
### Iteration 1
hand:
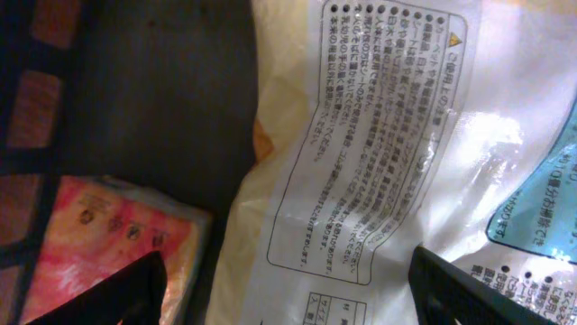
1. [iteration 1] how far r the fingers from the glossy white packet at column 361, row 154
Close to 4.3 centimeters.

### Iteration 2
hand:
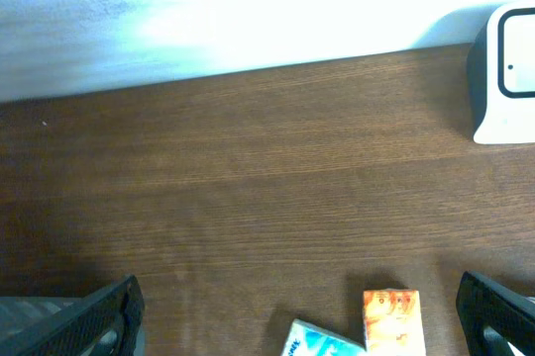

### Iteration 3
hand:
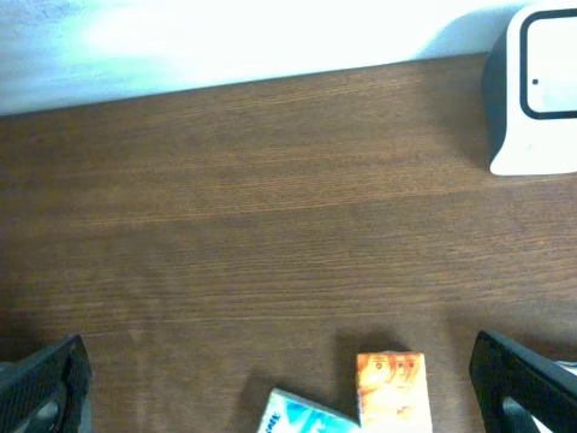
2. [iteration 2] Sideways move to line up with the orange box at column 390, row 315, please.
Roughly 8.4 centimeters right for the orange box at column 390, row 315.
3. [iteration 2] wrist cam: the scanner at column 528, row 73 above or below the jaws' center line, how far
The scanner at column 528, row 73 is 2.8 centimeters up.
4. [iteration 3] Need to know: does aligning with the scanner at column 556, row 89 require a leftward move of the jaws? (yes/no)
No
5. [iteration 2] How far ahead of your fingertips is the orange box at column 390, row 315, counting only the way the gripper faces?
About 14.5 centimeters, forward only.
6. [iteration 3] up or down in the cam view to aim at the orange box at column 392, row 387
Camera frame says down.
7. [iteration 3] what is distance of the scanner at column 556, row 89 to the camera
Its depth is about 31.1 centimeters.
